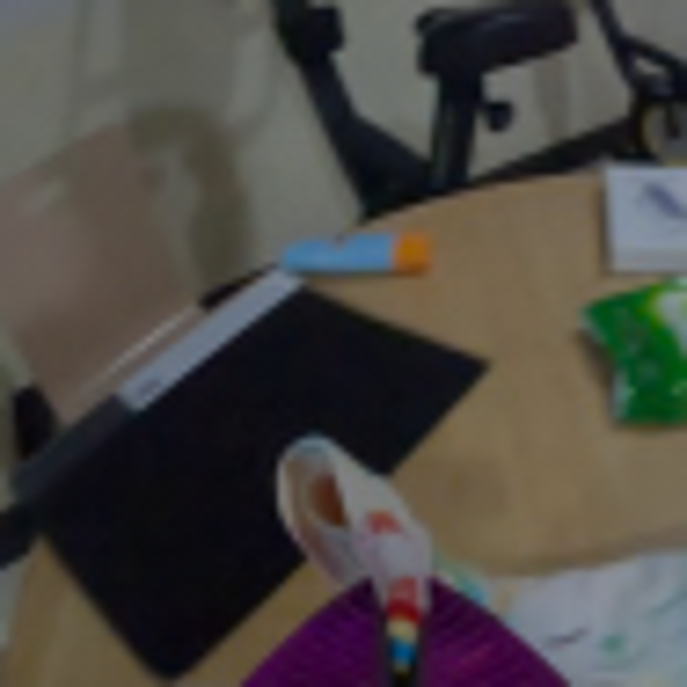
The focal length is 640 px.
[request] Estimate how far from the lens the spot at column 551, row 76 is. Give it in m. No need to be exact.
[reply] 2.3 metres
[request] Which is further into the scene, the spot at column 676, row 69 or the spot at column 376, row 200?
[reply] the spot at column 676, row 69
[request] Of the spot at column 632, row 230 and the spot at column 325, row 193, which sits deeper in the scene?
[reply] the spot at column 325, row 193
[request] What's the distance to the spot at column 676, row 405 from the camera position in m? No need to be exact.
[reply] 0.4 metres
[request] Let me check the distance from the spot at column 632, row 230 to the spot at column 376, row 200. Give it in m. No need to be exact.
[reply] 1.0 metres
